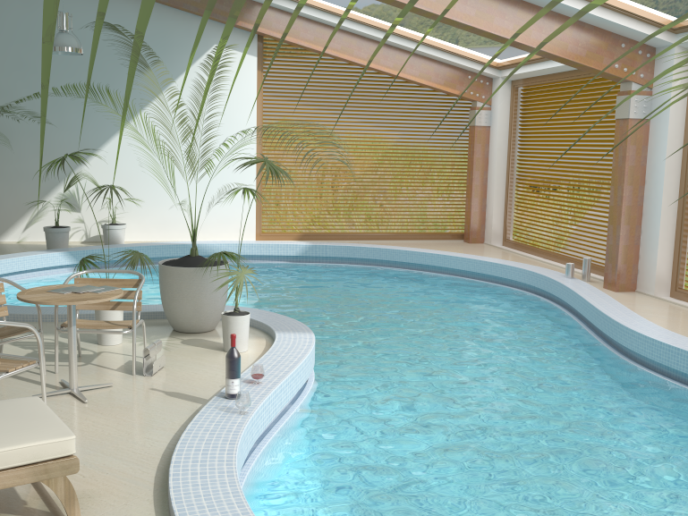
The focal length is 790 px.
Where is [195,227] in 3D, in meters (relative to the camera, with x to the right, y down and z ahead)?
(-1.40, -0.29, 7.49)

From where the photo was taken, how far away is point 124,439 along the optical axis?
4.75m

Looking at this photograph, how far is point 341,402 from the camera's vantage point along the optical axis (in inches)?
249

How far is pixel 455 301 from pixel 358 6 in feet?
42.3

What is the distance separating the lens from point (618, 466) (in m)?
5.19

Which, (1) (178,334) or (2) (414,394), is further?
(1) (178,334)

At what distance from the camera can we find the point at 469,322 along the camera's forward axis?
938cm

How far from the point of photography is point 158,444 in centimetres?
469

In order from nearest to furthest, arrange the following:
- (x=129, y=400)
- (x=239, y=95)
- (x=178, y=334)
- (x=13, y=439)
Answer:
(x=13, y=439)
(x=129, y=400)
(x=178, y=334)
(x=239, y=95)

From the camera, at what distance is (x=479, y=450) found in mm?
5403

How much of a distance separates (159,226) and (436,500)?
405 inches

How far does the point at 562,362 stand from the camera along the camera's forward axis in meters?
7.70

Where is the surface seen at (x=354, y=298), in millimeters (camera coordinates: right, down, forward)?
(145, 544, 10688)

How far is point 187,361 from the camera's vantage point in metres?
6.46

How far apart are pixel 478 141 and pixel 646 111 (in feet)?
16.5

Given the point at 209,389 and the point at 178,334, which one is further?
the point at 178,334

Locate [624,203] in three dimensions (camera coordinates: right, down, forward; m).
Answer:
(3.53, -0.69, 10.02)

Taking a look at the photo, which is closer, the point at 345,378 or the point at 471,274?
the point at 345,378

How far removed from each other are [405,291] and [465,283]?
1.21 metres

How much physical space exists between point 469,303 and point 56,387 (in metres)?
6.10

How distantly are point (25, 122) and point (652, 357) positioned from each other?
10.6 metres

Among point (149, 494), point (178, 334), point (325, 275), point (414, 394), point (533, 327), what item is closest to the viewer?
point (149, 494)

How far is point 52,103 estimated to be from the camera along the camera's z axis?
13.3m
